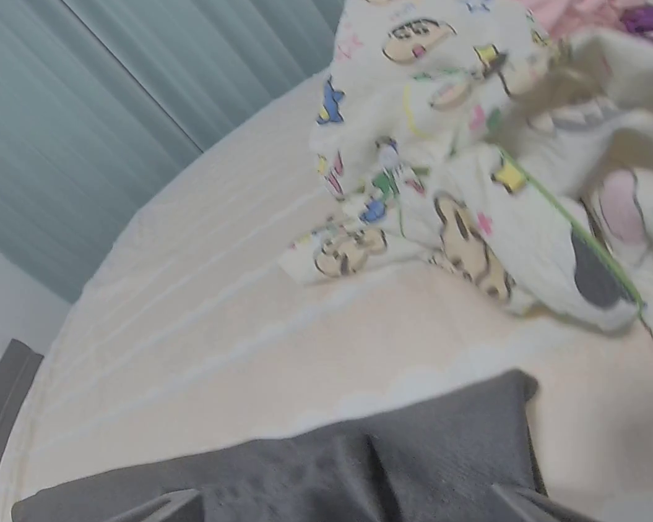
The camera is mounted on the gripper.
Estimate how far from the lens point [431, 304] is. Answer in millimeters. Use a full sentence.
The camera is separated from point [431, 304] by 157mm.
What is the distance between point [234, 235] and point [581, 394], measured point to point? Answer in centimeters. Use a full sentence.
The distance separating point [234, 235] and point [581, 394] is roughly 35.5cm.
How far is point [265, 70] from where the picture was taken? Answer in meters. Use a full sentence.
Along the camera's viewing axis, point [265, 70] is 1.297m out.
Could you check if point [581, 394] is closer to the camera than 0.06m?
No.
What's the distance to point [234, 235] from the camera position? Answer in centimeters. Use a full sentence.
Point [234, 235] is at a depth of 37.3cm.
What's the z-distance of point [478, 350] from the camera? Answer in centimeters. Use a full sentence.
The range from the camera to point [478, 350] is 12.6cm.
